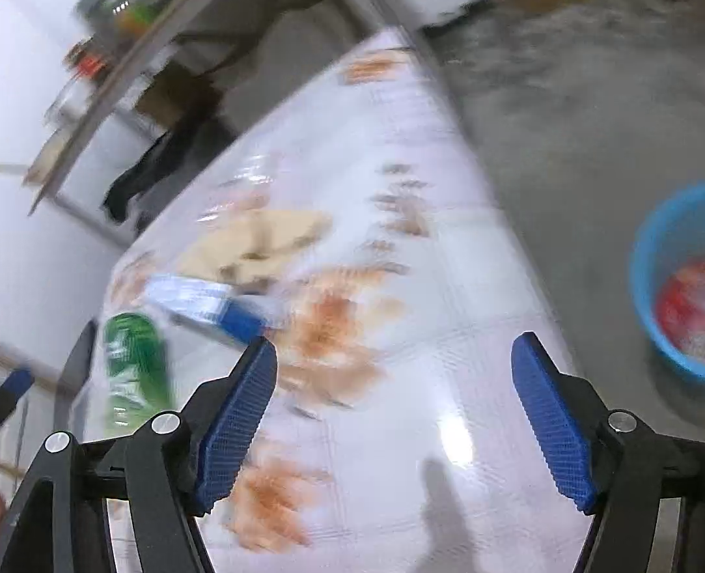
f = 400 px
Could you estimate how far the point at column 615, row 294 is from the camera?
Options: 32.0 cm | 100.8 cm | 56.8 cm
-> 56.8 cm
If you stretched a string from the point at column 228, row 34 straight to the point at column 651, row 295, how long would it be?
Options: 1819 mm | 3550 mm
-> 1819 mm
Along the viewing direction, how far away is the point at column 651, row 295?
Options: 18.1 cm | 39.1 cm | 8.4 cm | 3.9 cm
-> 39.1 cm
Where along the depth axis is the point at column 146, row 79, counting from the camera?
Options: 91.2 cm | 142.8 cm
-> 142.8 cm
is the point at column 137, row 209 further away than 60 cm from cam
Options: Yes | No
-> Yes
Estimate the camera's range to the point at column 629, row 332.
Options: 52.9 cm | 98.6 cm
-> 52.9 cm
